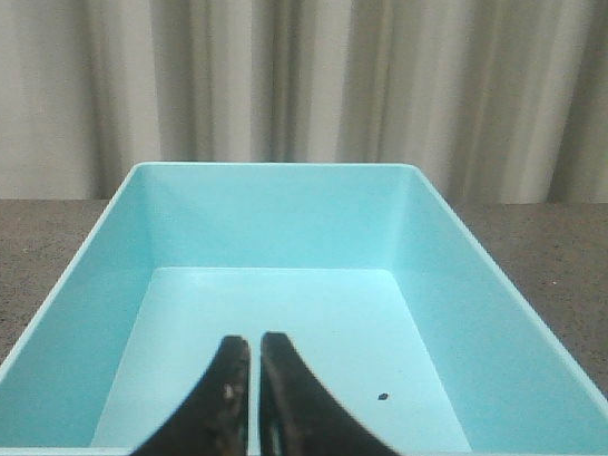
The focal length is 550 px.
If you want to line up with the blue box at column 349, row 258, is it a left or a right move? Going by the photo, right.
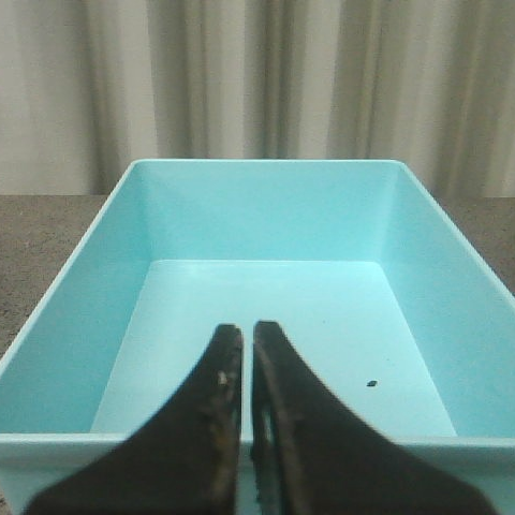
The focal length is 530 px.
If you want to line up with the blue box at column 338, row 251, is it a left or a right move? Going by the photo, right.
